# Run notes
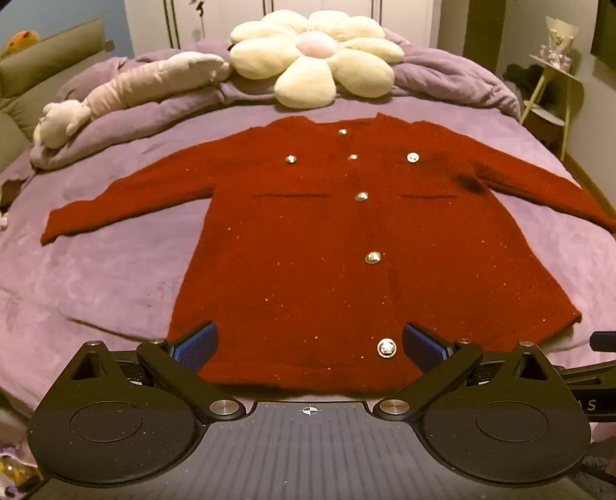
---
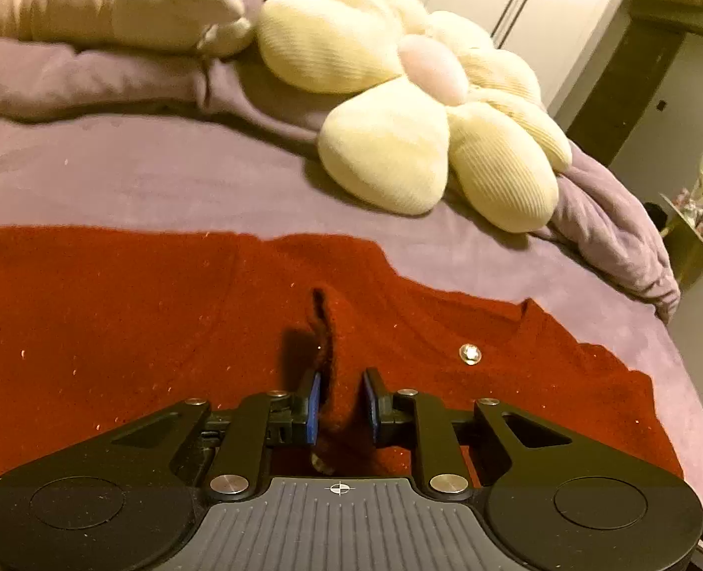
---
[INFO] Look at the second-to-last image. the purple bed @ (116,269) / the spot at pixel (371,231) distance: 35.5 centimetres
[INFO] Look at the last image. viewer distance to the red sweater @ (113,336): 16.6 centimetres
